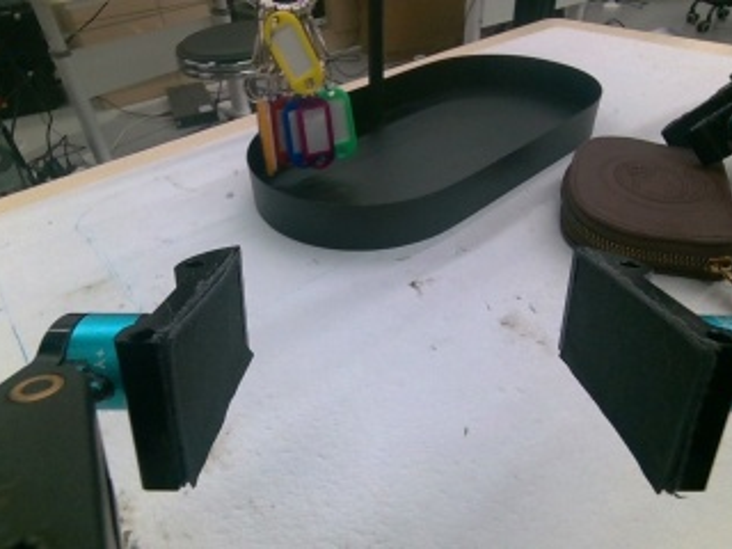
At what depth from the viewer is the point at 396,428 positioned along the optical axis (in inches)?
7.53

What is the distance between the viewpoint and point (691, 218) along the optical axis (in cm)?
24.5

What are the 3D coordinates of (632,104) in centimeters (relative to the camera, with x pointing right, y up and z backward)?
(23.0, 14.7, -42.6)

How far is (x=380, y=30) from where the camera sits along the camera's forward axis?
1.192ft

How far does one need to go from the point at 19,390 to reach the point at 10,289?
0.255m

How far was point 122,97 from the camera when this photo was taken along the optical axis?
85.88 inches

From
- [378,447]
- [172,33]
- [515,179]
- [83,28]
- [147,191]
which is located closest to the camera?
[378,447]

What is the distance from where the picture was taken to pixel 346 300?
0.817 ft

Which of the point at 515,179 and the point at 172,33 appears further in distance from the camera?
the point at 172,33

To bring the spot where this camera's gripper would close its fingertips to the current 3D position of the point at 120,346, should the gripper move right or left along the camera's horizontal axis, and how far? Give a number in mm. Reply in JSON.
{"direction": "left", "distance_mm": 44}

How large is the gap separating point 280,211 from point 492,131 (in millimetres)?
201

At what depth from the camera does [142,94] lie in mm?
2208

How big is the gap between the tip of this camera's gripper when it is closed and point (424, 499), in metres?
0.091

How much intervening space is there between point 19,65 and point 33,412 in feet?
8.621

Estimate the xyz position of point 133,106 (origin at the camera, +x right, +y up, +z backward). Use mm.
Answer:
(-1051, 762, -2215)

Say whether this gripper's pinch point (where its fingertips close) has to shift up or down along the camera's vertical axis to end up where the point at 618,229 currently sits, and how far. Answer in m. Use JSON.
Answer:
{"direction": "up", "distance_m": 0.028}

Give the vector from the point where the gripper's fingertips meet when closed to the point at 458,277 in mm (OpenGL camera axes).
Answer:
(39, 4, -146)

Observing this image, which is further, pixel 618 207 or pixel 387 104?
pixel 387 104

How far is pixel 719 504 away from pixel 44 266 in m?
0.337

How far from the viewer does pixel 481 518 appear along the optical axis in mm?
164

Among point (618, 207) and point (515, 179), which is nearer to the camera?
point (618, 207)

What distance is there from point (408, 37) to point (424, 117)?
2.320 metres

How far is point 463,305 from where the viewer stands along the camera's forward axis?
24.3cm

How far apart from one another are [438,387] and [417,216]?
0.105m

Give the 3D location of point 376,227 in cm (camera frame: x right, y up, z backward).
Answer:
(0.6, 2.6, -27.1)

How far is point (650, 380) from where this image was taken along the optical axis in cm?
8.0

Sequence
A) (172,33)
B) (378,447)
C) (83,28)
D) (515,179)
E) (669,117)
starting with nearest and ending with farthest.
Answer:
(378,447) < (515,179) < (669,117) < (83,28) < (172,33)
